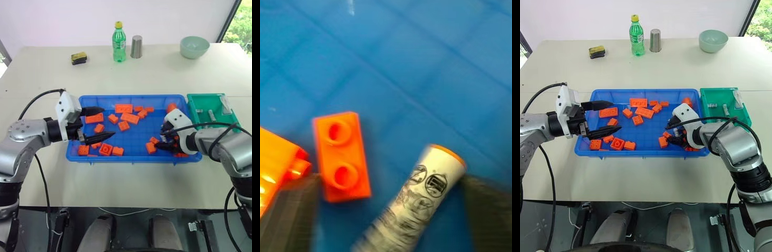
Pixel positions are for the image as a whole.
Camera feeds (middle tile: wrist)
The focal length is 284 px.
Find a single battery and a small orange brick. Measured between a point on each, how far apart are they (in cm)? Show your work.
Single battery: pixel (407, 212), depth ~ 9.8 cm
Small orange brick: pixel (343, 157), depth ~ 10.8 cm
Gap across the image ~ 3.0 cm
Depth gap = 10.8 - 9.8 = 1.0 cm
Total distance = sqrt(gap across the image**2 + depth gap**2) = sqrt(3.0**2 + 1.0**2) = 3.2 cm
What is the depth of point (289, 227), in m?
0.069
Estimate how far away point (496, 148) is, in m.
0.113
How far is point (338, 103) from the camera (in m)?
0.126
